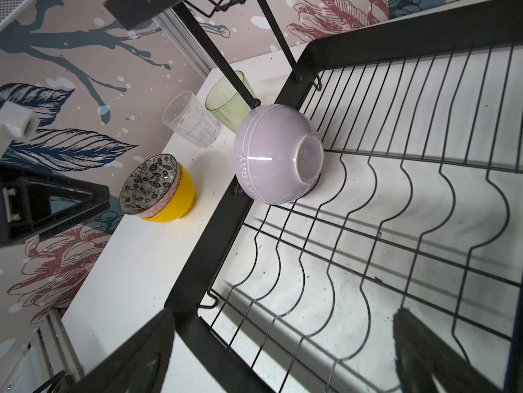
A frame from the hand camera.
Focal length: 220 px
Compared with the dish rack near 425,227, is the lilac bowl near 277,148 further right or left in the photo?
Left.
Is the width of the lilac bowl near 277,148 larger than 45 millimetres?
Yes.
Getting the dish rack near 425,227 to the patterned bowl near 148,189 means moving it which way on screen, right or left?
Left.
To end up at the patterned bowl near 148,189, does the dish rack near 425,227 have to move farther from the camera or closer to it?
Farther.
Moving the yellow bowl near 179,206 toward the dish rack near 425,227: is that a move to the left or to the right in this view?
Right.
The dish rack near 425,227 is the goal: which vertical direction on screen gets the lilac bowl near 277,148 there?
Down.
